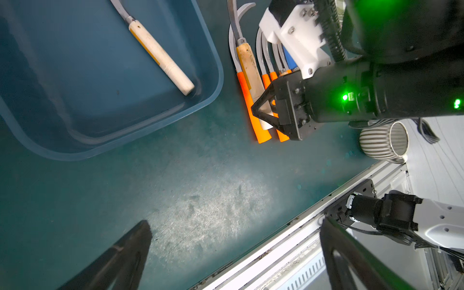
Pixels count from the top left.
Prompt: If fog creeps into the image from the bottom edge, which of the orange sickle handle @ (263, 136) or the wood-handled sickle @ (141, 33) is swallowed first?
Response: the orange sickle handle

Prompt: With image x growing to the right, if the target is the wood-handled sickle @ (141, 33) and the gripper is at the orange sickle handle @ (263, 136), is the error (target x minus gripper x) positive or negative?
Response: negative

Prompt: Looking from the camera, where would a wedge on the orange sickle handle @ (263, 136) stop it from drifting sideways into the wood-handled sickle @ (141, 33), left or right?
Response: left

